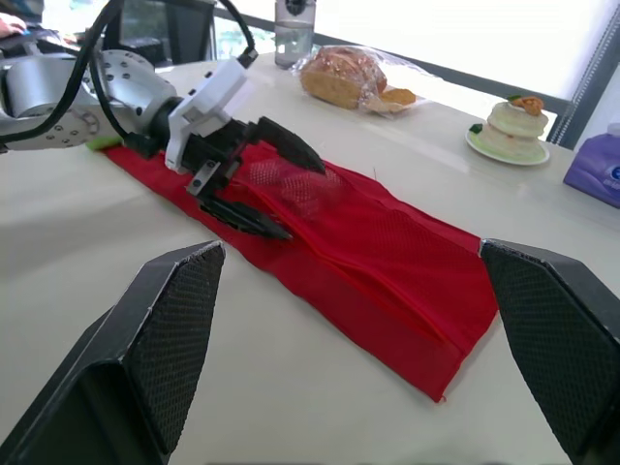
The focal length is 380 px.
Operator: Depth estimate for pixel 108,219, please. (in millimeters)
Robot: 363
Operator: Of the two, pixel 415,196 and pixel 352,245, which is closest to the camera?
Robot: pixel 352,245
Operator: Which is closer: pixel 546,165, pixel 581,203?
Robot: pixel 581,203
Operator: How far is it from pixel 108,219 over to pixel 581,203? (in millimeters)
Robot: 535
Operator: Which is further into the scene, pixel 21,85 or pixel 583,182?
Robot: pixel 583,182
